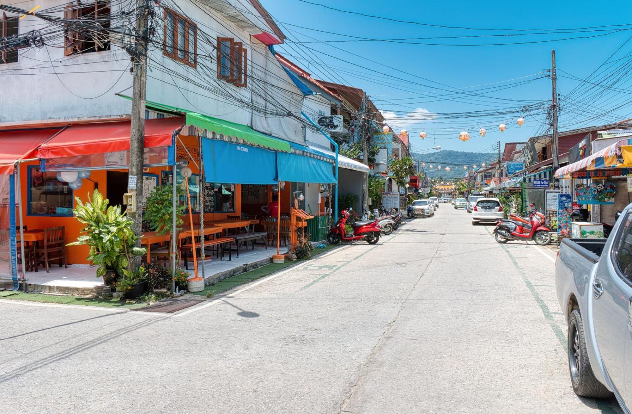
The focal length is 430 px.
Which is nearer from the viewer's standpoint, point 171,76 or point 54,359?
point 54,359

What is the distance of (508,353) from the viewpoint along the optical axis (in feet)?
16.1

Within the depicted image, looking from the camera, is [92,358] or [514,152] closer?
[92,358]

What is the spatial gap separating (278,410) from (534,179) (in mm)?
21767

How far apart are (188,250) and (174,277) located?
6.57 ft

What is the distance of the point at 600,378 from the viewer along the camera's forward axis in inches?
128

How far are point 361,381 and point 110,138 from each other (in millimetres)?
7375

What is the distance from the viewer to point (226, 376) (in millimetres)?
4359

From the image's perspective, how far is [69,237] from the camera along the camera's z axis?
10695mm

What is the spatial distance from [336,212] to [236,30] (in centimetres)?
863

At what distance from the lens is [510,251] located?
47.4 ft

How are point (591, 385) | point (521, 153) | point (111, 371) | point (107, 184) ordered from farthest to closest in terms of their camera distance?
point (521, 153), point (107, 184), point (111, 371), point (591, 385)

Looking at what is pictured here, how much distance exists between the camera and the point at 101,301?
799cm

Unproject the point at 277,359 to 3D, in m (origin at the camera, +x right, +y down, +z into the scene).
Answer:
(-0.43, 1.71, 4.82)

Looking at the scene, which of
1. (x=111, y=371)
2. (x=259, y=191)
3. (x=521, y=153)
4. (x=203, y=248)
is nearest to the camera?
(x=111, y=371)

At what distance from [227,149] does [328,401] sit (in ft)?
22.6

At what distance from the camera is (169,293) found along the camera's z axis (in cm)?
830

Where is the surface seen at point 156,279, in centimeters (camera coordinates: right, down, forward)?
(-311, 142, 834)

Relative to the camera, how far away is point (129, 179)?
26.8 feet

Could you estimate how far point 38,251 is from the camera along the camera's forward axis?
9.91m

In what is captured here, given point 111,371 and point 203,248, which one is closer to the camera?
point 111,371

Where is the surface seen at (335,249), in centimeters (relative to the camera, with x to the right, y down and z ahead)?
(72, 156, 1580)

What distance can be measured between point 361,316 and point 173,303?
3518 millimetres
